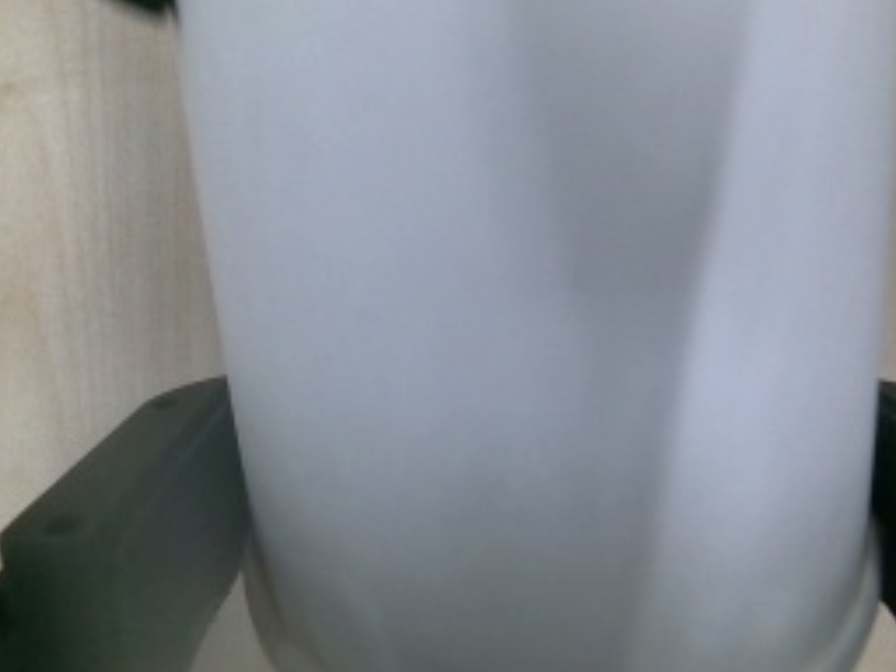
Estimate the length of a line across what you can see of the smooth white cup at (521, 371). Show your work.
Physical size ≈ 5.2 cm
Edge pixels: (229, 371), (876, 371)
Apparent size = 876 - 229 = 647 px
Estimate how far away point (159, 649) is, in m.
0.064
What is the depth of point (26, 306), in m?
0.158
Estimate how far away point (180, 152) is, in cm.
15.8
